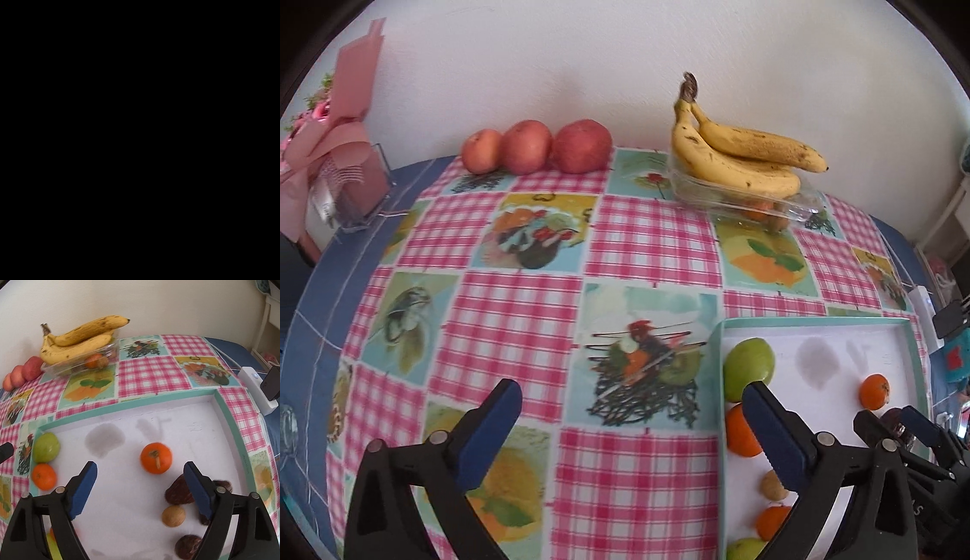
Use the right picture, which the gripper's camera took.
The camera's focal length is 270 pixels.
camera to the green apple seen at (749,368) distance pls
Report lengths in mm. 160 mm
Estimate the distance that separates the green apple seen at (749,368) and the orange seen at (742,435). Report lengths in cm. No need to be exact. 4 cm
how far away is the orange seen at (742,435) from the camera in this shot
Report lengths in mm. 140 mm
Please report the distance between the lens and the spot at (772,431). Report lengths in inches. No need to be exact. 3 in
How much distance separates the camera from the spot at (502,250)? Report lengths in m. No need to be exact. 0.24 m
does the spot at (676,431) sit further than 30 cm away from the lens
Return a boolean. false
